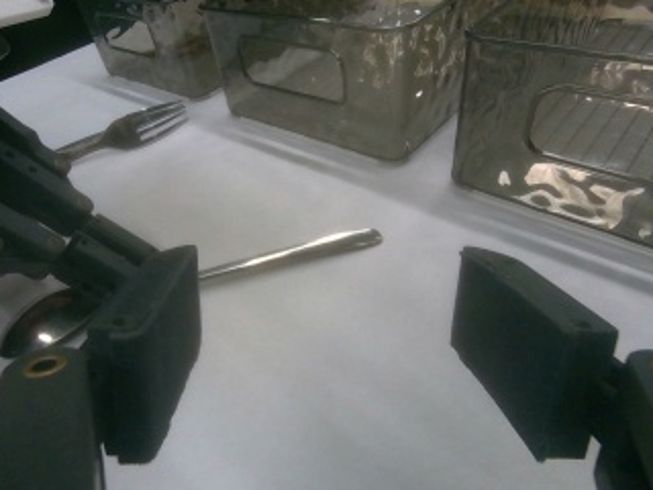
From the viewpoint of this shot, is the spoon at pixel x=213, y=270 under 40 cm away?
yes
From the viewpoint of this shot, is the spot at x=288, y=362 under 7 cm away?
no
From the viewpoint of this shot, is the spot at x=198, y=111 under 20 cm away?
no
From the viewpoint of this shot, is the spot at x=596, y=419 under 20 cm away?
yes
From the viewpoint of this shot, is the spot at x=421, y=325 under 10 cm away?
no
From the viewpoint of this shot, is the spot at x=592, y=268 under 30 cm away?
yes
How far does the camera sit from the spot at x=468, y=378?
16.4 cm
